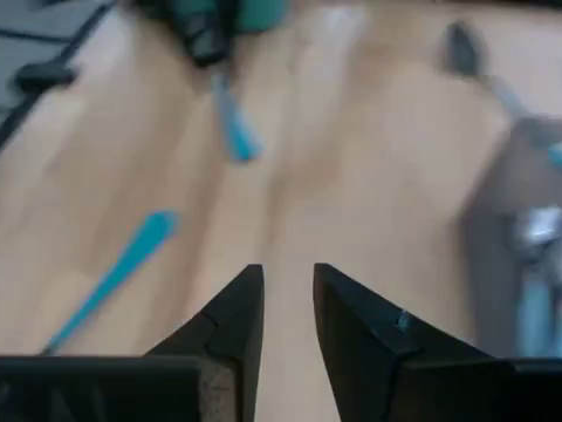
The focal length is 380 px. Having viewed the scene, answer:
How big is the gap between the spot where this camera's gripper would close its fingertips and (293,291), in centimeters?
14.0

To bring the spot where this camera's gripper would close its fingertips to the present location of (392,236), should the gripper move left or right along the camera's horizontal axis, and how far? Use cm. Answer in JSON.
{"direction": "right", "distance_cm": 7.8}

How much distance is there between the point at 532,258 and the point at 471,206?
0.051 metres

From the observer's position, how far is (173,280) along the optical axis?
241 mm

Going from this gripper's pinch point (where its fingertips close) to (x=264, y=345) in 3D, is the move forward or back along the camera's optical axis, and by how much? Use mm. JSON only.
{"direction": "forward", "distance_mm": 114}

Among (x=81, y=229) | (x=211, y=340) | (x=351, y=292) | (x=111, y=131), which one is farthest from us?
(x=111, y=131)

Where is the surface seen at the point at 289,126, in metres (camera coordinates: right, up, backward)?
(0.007, 0.075, -0.340)

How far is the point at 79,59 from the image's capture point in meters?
0.373

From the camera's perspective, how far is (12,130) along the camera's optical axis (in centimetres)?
30.6

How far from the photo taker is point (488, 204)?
288 millimetres

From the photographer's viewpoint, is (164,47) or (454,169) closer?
(454,169)

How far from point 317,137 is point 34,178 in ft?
0.760

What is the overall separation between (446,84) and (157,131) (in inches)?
11.45

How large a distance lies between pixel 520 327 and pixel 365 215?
116mm

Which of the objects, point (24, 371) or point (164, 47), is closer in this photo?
point (24, 371)

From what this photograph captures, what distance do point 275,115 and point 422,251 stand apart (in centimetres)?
17.0

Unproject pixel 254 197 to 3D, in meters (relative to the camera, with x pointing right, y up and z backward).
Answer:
(-0.020, 0.010, -0.288)

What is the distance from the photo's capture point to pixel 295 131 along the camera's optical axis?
33.6 cm

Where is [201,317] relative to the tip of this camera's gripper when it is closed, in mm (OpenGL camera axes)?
(-17, -1, 39)

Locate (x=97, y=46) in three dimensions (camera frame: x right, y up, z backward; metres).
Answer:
(-0.196, 0.176, -0.390)

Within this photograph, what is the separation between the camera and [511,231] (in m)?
0.284

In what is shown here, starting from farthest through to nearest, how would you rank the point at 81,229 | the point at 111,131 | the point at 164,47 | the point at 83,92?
the point at 164,47, the point at 83,92, the point at 111,131, the point at 81,229

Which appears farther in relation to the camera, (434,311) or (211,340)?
(434,311)

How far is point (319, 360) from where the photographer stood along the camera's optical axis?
22.2 cm

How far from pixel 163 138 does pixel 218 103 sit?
65mm

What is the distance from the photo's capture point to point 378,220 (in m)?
0.287

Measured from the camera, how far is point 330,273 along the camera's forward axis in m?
0.099
